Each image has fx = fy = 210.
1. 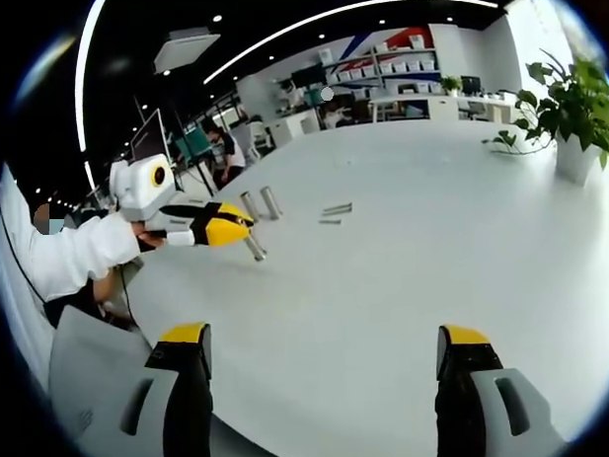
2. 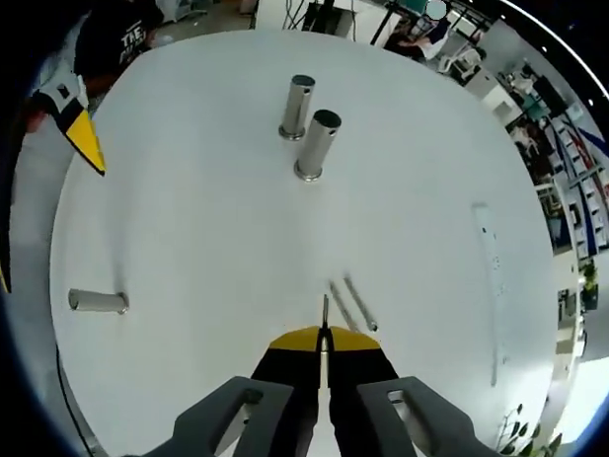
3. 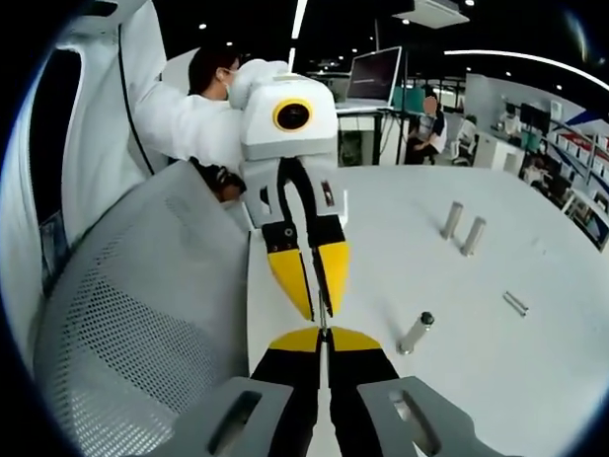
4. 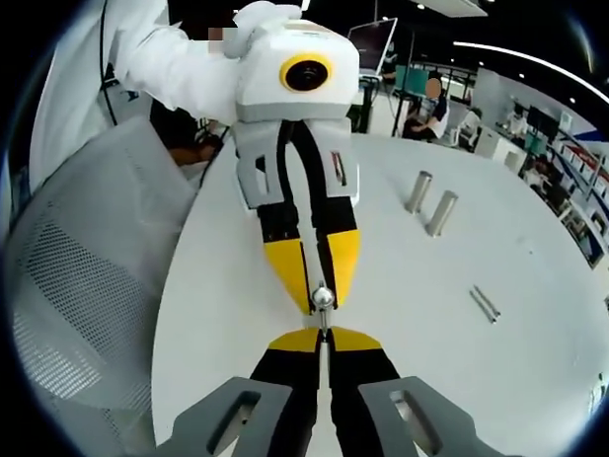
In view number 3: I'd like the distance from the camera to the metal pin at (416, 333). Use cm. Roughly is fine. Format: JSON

{"estimate_cm": 14}

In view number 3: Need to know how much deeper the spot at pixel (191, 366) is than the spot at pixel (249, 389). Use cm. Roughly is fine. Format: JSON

{"estimate_cm": 10}

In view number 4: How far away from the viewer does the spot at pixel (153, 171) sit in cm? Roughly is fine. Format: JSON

{"estimate_cm": 23}

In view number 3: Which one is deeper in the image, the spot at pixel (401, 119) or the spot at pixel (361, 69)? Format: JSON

{"estimate": "spot at pixel (401, 119)"}

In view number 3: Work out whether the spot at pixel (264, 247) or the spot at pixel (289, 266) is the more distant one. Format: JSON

{"estimate": "spot at pixel (264, 247)"}

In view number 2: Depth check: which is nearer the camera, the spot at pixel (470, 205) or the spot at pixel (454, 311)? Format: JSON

{"estimate": "spot at pixel (454, 311)"}

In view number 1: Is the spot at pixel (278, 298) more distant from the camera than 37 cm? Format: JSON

{"estimate": false}

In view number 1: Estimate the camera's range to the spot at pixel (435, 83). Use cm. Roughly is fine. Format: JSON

{"estimate_cm": 304}

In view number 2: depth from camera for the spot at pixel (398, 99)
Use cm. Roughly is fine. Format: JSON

{"estimate_cm": 27}

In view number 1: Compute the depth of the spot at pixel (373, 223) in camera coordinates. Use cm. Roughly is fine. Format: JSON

{"estimate_cm": 30}

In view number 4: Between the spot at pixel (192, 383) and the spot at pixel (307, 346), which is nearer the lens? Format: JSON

{"estimate": "spot at pixel (307, 346)"}

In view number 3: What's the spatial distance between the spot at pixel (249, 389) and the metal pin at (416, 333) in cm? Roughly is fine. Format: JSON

{"estimate_cm": 15}

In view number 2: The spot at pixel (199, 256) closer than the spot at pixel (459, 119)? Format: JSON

{"estimate": true}

